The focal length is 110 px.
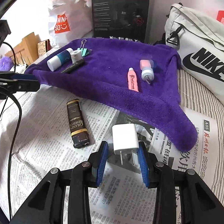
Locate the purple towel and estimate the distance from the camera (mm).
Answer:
(113, 69), 215 mm

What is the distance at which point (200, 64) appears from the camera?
0.533 ft

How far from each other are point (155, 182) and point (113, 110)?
0.376 feet

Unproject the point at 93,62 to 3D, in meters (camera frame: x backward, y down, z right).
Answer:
(-0.239, -0.121, -0.047)

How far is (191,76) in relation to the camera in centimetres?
20.9

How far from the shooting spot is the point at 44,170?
107 mm

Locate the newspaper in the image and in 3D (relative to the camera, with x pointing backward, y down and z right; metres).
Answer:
[39, 131], at (-0.144, 0.029, -0.120)

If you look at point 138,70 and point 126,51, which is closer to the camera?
point 138,70

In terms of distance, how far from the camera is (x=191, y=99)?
165 mm

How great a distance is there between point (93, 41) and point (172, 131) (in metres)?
0.34

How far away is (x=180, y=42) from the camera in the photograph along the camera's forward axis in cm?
17.6

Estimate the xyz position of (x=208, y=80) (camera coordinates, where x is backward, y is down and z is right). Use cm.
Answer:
(-16.3, -7.8, 22.2)

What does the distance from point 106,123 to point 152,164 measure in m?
0.09

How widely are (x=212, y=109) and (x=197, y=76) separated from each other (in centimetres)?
9.2

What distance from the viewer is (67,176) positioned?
68 millimetres

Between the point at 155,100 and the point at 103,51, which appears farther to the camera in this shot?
the point at 103,51

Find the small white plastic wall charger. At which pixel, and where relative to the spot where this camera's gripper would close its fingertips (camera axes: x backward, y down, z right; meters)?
(125, 139), offset (0.021, -0.015, -0.001)

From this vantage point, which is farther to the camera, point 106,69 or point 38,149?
point 106,69

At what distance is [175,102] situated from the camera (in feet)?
0.35

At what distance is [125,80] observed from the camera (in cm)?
18.9
